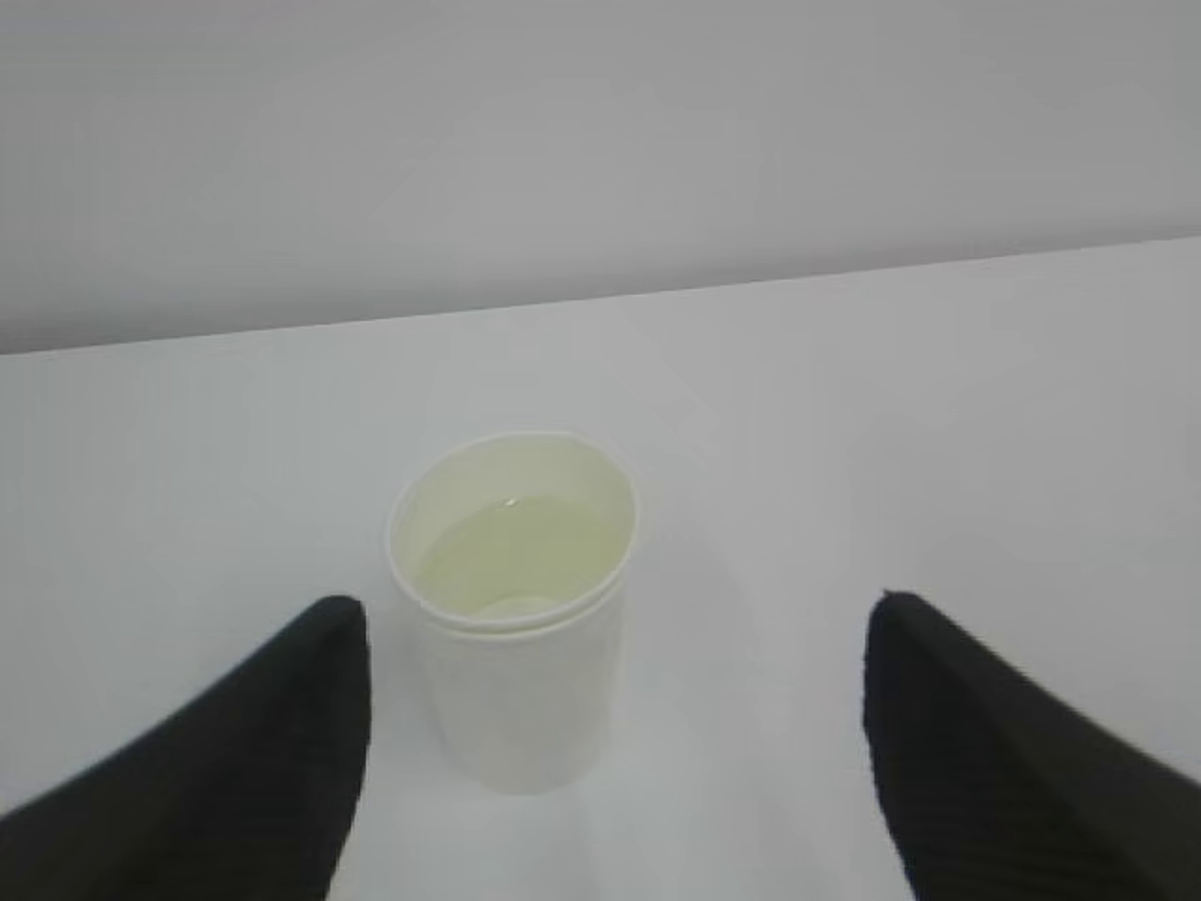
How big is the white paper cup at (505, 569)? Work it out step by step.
True size: about 10.3 cm
Edges: (475, 778), (525, 433)
Size in pixels = sqrt((525 - 475)^2 + (778 - 433)^2) = 349 px
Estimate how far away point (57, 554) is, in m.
0.36
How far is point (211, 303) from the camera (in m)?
0.51
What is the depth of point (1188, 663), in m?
0.31
